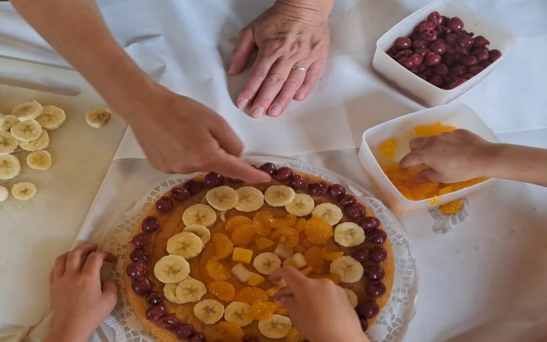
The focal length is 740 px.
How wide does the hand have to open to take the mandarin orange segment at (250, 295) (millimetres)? 17mm
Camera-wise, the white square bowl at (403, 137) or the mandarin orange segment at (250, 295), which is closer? the mandarin orange segment
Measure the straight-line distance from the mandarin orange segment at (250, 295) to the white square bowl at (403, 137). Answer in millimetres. 260mm
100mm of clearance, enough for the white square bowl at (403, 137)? nope
